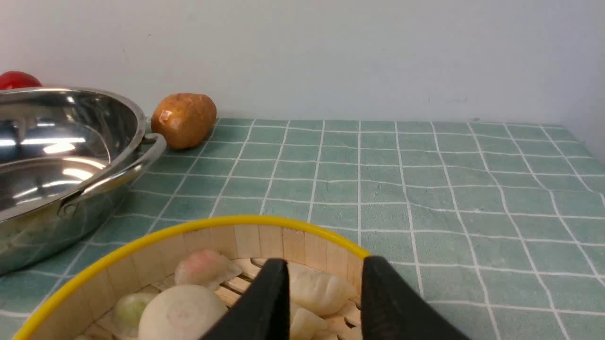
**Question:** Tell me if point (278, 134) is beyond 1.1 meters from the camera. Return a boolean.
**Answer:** False

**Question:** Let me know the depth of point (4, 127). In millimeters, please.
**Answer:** 484 millimeters

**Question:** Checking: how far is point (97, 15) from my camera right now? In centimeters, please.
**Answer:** 54.4 centimeters

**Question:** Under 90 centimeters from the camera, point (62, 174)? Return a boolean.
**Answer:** True

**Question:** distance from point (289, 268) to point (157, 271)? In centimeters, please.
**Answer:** 9.5 centimeters

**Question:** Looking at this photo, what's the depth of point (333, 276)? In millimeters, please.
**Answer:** 283 millimeters

